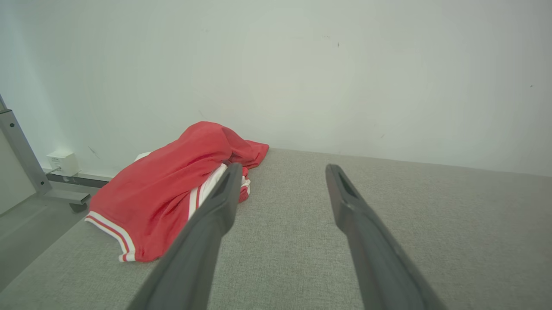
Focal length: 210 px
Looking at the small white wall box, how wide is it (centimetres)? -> 9.8
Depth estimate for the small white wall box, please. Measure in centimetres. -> 76.0
